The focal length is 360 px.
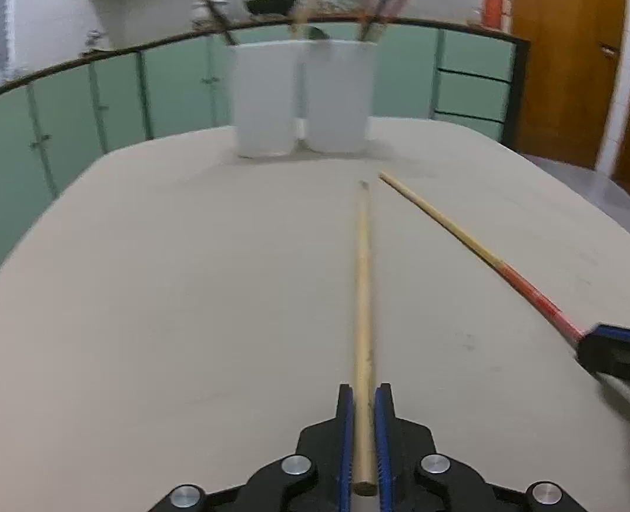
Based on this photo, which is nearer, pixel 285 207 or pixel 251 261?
pixel 251 261

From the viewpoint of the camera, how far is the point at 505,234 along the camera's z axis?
8.96 inches

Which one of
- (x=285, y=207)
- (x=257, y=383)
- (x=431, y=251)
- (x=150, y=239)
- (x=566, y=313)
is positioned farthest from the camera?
(x=285, y=207)

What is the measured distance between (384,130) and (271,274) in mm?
331

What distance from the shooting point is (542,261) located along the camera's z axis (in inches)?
7.87

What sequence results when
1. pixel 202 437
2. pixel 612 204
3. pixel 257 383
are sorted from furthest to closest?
pixel 612 204 > pixel 257 383 > pixel 202 437

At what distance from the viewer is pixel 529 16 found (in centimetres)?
161.3

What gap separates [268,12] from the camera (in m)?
1.73

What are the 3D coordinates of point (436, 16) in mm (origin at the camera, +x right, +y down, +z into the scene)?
(680, -1526, 1794)

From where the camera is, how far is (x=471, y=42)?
142.5 centimetres

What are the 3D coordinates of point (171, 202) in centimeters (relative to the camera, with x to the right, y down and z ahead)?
(-12.1, -4.7, 28.7)

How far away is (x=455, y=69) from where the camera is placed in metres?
1.52

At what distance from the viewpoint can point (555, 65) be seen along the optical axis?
5.710ft

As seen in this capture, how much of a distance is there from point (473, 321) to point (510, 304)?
28 millimetres

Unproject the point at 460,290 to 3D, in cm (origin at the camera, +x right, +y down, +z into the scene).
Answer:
(7.7, 1.7, 17.9)

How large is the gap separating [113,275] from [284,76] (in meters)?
0.24

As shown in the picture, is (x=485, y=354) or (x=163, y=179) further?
(x=163, y=179)

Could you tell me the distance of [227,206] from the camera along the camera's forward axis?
271 millimetres

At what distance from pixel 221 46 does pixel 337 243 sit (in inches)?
75.19

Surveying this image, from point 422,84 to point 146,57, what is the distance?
5.127ft

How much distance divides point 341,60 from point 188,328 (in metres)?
0.28

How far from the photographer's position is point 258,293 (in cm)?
18.2
